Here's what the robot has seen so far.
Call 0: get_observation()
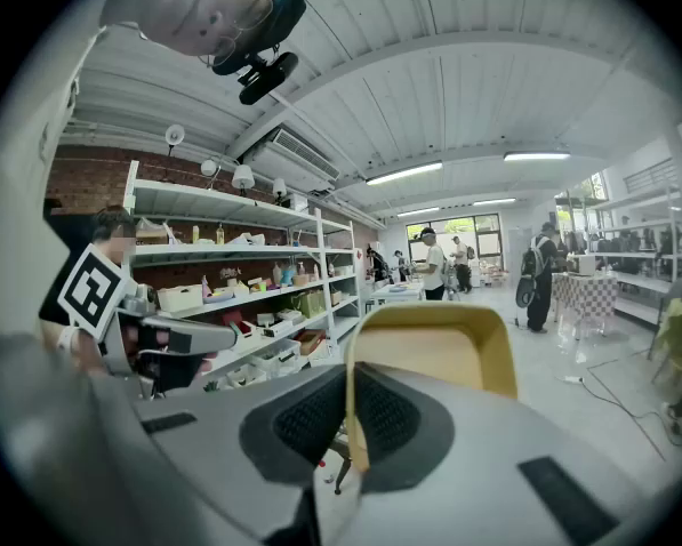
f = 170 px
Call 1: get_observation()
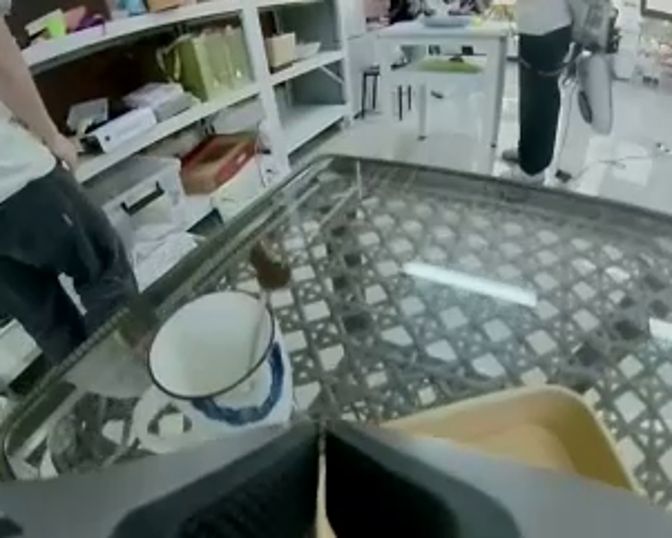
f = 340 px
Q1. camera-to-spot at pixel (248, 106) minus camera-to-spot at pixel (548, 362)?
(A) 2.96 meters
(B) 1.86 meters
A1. (B) 1.86 meters

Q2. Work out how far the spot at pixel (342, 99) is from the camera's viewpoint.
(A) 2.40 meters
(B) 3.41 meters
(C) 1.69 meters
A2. (A) 2.40 meters

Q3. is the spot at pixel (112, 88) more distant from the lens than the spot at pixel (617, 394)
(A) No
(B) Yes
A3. (B) Yes

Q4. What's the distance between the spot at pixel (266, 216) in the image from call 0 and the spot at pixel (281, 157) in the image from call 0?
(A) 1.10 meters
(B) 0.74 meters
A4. (B) 0.74 meters

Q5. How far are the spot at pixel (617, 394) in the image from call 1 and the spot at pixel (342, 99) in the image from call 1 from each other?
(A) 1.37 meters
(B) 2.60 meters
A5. (B) 2.60 meters

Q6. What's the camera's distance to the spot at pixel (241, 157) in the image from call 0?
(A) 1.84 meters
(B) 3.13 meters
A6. (A) 1.84 meters

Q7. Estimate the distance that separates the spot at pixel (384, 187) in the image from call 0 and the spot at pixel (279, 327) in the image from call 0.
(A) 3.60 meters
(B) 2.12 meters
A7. (A) 3.60 meters

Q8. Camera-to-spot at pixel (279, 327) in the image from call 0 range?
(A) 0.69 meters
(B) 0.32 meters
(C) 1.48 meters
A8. (C) 1.48 meters

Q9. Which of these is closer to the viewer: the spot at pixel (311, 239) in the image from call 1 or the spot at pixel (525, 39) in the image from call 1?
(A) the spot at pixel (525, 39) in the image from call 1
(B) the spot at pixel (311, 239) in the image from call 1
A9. (B) the spot at pixel (311, 239) in the image from call 1

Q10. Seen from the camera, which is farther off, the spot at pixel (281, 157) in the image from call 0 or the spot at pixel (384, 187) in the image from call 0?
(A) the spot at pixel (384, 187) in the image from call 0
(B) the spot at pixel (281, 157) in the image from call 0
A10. (A) the spot at pixel (384, 187) in the image from call 0

